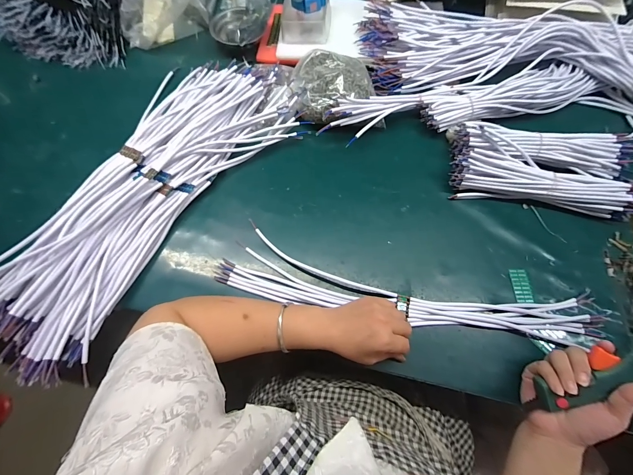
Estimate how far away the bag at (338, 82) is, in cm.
55.6
